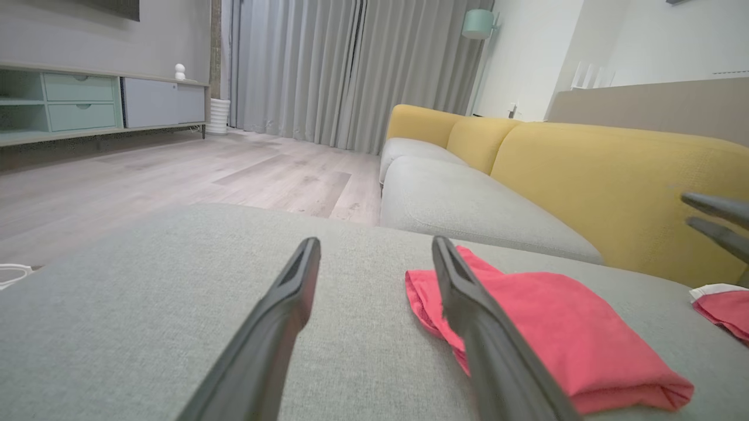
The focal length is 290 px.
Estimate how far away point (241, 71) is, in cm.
345.8
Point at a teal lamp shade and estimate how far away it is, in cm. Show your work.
Location: (477, 23)
Endpoints: (463, 22), (496, 26)
Size in the image = sqrt((496 - 463)**2 + (26 - 22)**2) = 33 px
True size ~ 31.6 cm
Distance from the camera = focal length * true size / size in the image = 290 * 31.6 / 33 = 277.7 cm
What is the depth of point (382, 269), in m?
0.355
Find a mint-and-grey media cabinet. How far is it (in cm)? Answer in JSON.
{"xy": [88, 102], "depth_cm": 152.4}
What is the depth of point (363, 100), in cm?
352.7
